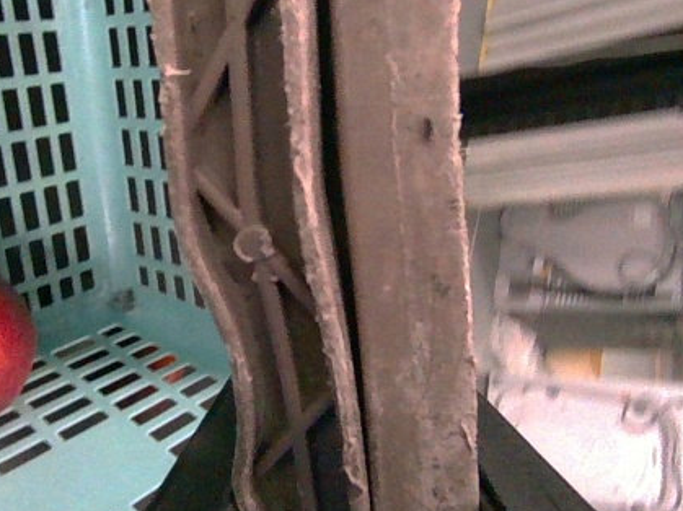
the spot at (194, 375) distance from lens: 0.32 metres
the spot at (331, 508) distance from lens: 0.07 metres
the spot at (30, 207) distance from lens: 0.33 metres
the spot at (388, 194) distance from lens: 0.07 metres
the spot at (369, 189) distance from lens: 0.07 metres
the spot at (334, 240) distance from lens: 0.07 metres
